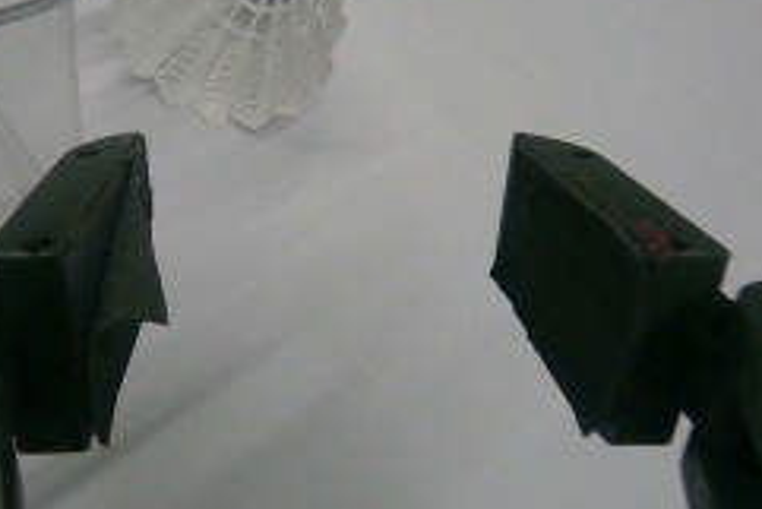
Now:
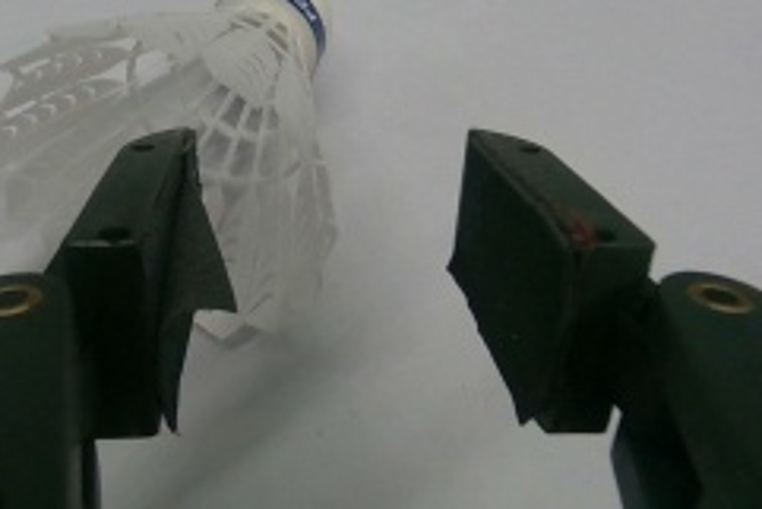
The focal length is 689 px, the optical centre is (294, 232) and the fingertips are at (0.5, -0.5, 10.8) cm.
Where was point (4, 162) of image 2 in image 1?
out of view
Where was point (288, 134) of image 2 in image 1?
[299, 5]
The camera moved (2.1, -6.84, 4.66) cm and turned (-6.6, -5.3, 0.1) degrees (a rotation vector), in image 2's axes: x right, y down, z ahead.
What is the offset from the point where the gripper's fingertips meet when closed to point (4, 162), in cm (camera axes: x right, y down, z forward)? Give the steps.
In image 1: out of view, so can't triangulate
Depth by eye: about 14.8 cm
Right of the camera = (x - centre x) * depth / focal length = (4 - 294) * 14.8 / 689 = -6.2 cm
Down from the camera = (y - centre y) * depth / focal length = (162 - 232) * 14.8 / 689 = -1.5 cm
From the fingertips = (right, down, depth) - fingertips = (-6.2, -1.5, 14.8) - (0.5, -0.5, 10.8) = (-6.7, -1.0, 4.0) cm
Would the fingertips close on that exact spot? no
